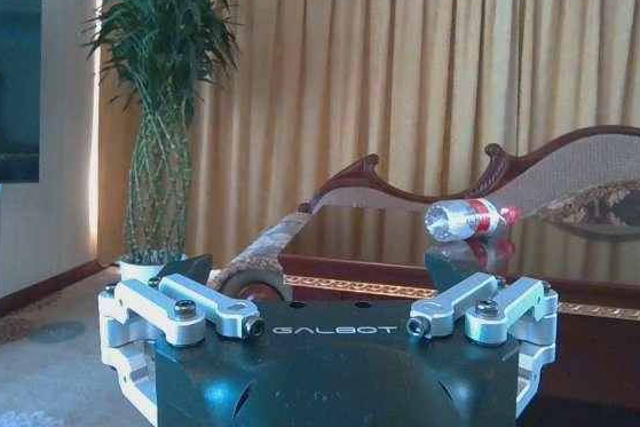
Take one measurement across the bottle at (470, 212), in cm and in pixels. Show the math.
Actual size ≈ 6.0 cm
Edge pixels: (470, 199), (472, 236)
Size in pixels = sqrt((472 - 470)^2 + (236 - 199)^2) = 37 px
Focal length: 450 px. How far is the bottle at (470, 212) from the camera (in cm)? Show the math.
Distance = focal length * actual size / size in pixels = 450 * 6.0 / 37 = 73.0 cm
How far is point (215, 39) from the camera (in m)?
2.17
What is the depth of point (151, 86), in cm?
213.8
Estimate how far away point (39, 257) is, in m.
2.50
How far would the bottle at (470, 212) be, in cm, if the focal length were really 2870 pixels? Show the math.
Distance = focal length * actual size / size in pixels = 2870 * 6.0 / 37 = 465.4 cm
